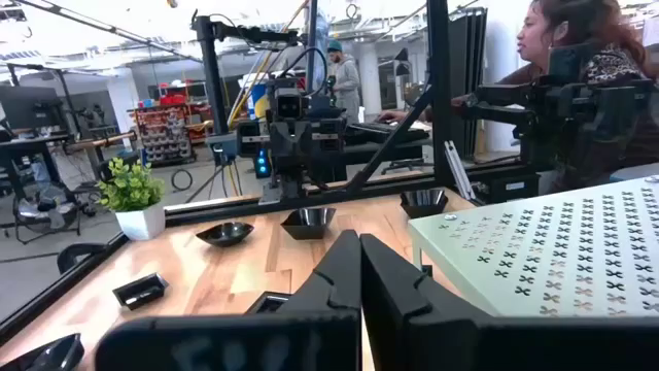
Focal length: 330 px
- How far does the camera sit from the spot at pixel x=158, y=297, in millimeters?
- 502 mm.
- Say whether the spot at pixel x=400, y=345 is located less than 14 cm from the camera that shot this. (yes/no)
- Yes.
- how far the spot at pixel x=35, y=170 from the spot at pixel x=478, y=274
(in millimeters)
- 4795 mm.
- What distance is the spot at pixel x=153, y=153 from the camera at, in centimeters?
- 432.5 cm.
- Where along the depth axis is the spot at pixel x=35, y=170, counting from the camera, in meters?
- 3.617 m.
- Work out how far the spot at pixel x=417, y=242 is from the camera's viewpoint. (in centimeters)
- 26.0 cm.
